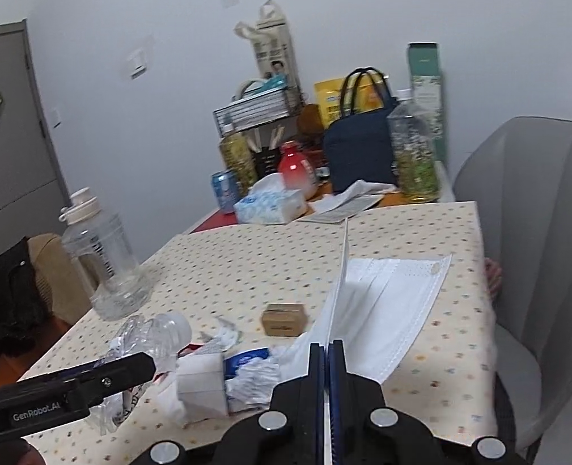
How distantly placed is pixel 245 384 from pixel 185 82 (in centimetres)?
123.3

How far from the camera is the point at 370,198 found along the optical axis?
2.493 feet

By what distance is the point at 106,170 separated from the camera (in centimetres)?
153.7

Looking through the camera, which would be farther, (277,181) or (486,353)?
(277,181)

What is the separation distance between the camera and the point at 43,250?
0.74 m

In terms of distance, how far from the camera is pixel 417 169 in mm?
651

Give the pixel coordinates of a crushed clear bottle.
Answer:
(151,332)

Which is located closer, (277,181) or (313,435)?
(313,435)

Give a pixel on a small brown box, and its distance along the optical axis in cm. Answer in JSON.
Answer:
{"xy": [285, 319], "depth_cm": 39.1}

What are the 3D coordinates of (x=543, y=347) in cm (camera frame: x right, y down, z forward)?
(50.3, 21.8, 51.8)

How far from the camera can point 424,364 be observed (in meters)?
0.30

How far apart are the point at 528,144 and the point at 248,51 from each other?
0.92 m

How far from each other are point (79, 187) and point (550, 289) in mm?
2038

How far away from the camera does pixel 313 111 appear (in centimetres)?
105.7

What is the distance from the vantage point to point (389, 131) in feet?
2.34

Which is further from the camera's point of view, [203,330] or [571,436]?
[571,436]

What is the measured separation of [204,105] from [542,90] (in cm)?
116.2

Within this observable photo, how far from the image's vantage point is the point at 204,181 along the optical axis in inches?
53.41

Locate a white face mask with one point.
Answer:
(388, 312)

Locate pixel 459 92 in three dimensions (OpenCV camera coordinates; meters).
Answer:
(0.511, -0.437, 0.903)
